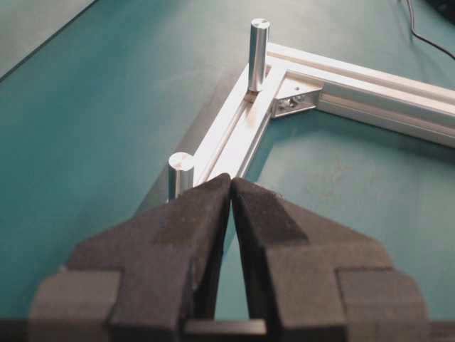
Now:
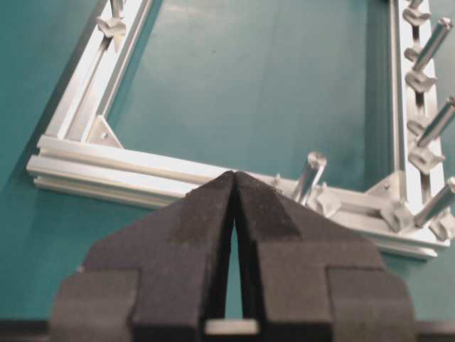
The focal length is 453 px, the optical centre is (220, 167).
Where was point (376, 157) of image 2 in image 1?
out of view
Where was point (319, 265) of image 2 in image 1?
on the gripper
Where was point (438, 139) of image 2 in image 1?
out of view
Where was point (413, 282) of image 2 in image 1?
out of view
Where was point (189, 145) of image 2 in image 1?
out of view
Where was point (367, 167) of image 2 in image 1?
out of view
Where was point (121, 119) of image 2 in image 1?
out of view
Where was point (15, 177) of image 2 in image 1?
out of view
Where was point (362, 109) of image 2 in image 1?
out of view
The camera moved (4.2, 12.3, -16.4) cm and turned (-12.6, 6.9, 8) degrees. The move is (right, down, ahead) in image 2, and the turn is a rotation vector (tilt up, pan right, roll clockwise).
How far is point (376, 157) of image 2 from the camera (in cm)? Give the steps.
In image 1: out of view, so can't triangulate
Estimated depth ≈ 38.3 cm
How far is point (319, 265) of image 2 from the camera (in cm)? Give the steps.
In image 1: it moves with the camera, so can't triangulate
Estimated depth ≈ 7.6 cm
